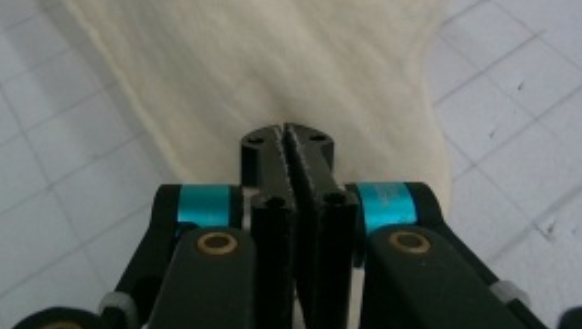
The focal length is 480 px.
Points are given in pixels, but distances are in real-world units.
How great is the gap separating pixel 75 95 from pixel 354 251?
0.096 meters

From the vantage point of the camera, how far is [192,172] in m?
0.104

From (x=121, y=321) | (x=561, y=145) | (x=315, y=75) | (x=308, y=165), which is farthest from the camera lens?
(x=561, y=145)

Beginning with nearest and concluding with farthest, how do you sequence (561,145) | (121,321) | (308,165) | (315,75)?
(121,321) < (308,165) < (315,75) < (561,145)

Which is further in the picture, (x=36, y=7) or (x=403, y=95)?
(x=36, y=7)

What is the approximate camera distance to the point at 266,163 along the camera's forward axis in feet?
0.277

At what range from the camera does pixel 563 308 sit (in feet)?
0.382

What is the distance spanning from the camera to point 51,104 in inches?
5.09

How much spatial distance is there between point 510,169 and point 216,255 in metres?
0.095

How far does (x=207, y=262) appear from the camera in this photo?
0.064 meters

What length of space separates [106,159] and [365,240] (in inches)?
3.06

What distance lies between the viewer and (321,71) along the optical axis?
10.7cm

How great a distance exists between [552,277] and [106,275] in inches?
4.11

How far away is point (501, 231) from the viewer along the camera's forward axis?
0.123m

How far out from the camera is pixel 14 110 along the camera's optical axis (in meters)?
0.128

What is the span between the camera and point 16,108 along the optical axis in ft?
0.419

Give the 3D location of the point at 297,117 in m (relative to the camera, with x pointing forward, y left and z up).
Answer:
(0.105, -0.001, 0.010)

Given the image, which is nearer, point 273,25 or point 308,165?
point 308,165

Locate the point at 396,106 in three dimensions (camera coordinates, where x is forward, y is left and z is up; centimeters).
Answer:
(10.7, -2.3, 1.3)

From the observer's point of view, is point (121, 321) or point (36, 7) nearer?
point (121, 321)

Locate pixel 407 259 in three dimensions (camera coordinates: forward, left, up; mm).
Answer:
(66, -15, -13)

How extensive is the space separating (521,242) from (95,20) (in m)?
0.130
